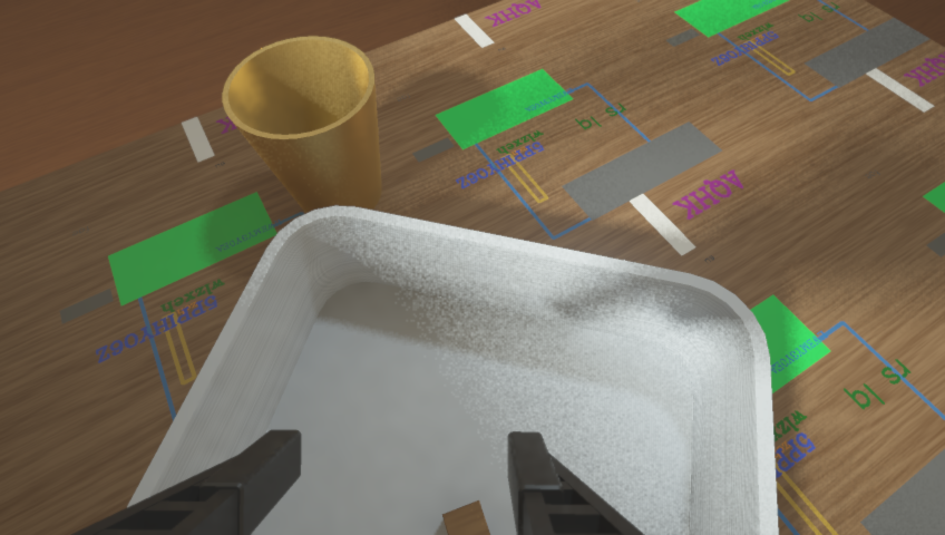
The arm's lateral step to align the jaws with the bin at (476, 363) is 1.8 centimeters to the right.
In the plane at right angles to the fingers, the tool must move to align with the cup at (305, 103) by 8.7 centimeters to the left and 14.9 centimeters up.
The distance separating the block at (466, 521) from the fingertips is 11.4 centimeters.
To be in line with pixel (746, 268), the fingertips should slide 18.3 centimeters to the right.
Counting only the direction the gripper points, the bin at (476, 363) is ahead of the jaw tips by 14.7 centimeters.
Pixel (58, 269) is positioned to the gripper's left.
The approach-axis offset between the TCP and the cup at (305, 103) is 18.1 centimeters.
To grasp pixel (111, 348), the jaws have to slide left.
